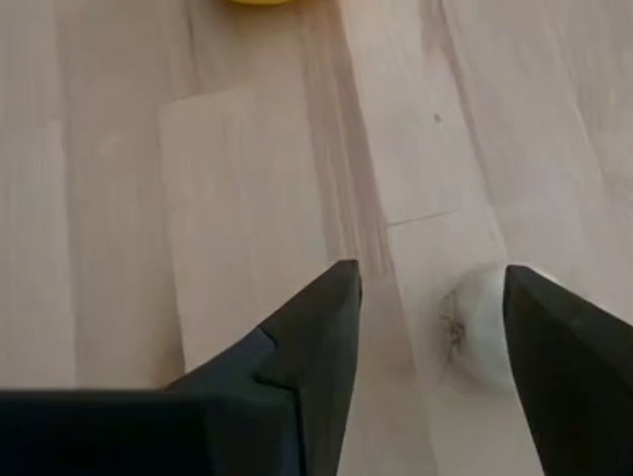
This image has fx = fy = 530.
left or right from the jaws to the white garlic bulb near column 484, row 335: Right.
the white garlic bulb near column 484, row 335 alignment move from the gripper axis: 3cm right, 7cm down.
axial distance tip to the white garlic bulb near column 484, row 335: 9cm.
